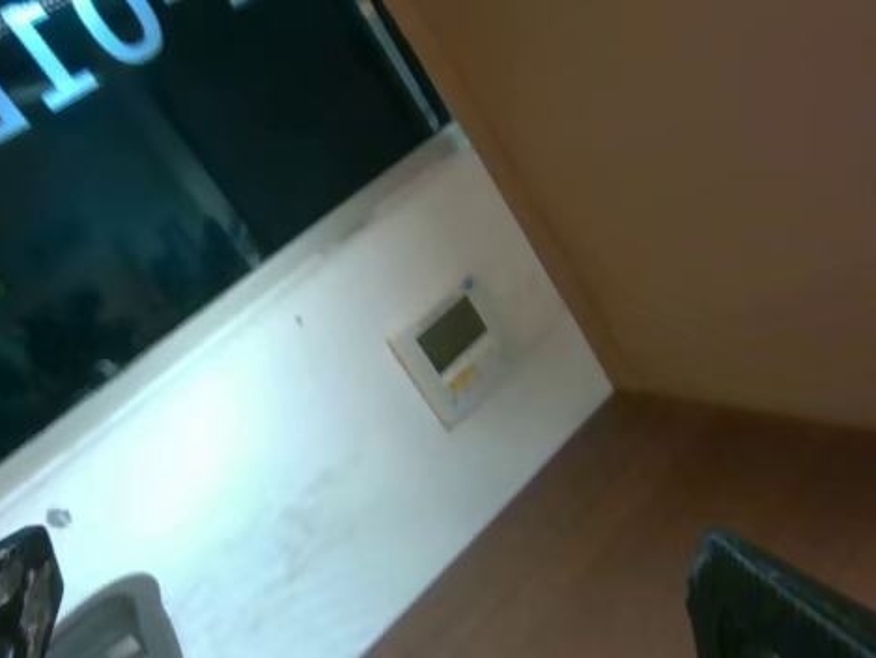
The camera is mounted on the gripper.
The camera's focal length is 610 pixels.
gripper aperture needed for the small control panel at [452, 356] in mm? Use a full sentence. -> The estimated width of the small control panel at [452, 356] is 119mm.
